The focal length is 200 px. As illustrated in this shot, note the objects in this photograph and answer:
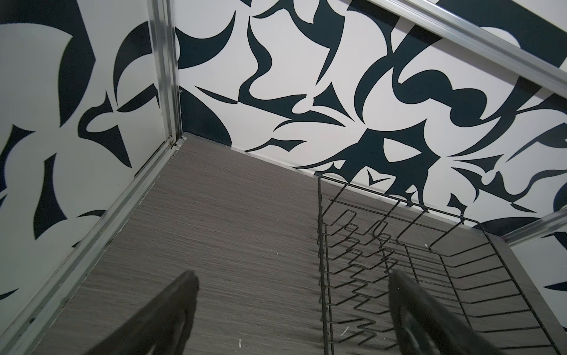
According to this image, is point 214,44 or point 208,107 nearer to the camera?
point 214,44

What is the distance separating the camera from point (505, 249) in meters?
0.689

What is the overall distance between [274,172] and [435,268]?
0.490 meters

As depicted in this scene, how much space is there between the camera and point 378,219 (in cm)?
55.9

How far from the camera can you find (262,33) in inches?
15.17

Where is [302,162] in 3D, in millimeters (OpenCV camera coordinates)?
(42, -23, 592)

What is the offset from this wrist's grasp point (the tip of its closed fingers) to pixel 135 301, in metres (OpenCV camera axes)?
(-0.221, 0.124, 0.188)

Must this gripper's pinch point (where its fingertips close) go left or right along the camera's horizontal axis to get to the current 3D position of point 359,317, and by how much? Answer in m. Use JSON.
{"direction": "right", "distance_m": 0.127}

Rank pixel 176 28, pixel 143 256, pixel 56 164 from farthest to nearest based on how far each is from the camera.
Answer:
pixel 176 28 → pixel 143 256 → pixel 56 164

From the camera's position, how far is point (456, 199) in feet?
2.129

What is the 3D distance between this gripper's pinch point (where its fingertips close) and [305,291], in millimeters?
322

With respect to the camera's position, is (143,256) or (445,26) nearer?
(143,256)

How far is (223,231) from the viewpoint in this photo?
0.393 m

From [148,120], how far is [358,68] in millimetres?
464

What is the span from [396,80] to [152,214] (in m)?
0.553

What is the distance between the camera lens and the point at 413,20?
33.5cm

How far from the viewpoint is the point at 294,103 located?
476 millimetres

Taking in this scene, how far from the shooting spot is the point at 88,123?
29.4 centimetres

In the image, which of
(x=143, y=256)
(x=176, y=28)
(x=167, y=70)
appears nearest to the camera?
(x=143, y=256)

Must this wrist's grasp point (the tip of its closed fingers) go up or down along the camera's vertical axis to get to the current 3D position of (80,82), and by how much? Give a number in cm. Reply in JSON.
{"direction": "up", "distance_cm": 16.1}

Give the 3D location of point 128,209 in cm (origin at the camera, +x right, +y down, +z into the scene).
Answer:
(-29.9, 6.8, 36.6)

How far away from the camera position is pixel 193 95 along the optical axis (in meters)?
0.482

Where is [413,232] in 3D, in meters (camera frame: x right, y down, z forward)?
(0.365, 0.170, 0.580)

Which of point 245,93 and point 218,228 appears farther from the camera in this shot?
point 245,93

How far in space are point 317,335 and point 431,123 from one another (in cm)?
50.1

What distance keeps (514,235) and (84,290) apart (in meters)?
1.204

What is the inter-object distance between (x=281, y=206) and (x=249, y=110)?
236mm
